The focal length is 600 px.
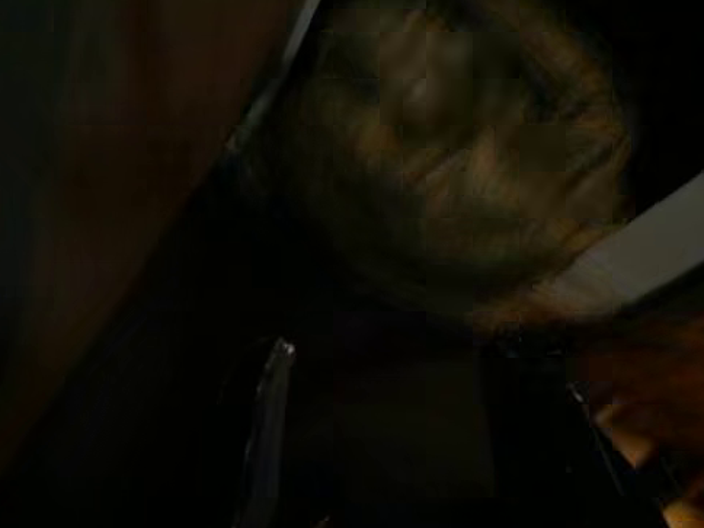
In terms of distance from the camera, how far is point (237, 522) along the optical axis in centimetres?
6.8

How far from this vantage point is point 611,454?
3.03 inches

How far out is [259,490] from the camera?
7.4 cm

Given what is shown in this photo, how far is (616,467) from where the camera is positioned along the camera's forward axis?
0.074 meters

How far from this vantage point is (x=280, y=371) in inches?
3.77
